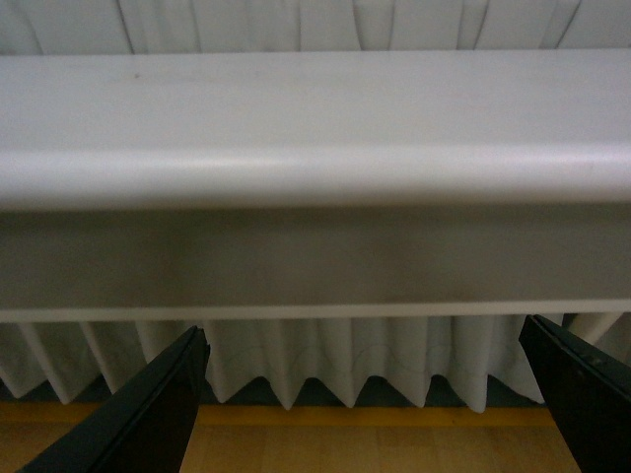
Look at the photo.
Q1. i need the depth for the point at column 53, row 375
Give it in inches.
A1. The depth is 31.8 in.

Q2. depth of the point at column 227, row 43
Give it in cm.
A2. The point at column 227, row 43 sits about 48.2 cm away.

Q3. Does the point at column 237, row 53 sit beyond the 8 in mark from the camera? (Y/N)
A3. Y

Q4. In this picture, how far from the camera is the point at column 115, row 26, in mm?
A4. Roughly 482 mm.

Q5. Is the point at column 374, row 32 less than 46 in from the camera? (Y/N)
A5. Y

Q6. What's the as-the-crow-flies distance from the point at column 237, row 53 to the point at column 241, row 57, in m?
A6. Around 0.022 m, point to point.

